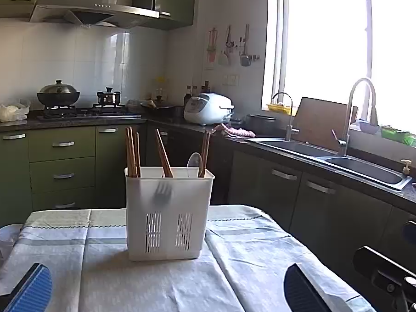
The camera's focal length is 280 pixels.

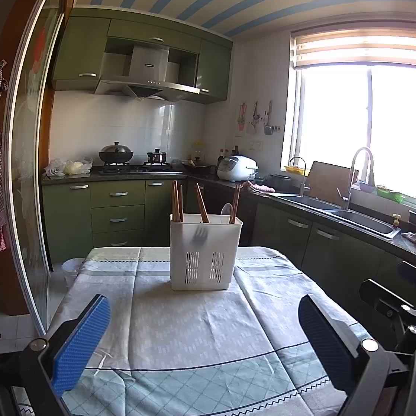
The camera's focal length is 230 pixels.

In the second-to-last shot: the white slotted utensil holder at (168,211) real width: 13.5 cm
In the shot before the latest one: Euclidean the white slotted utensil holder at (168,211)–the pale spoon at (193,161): 10.4 cm
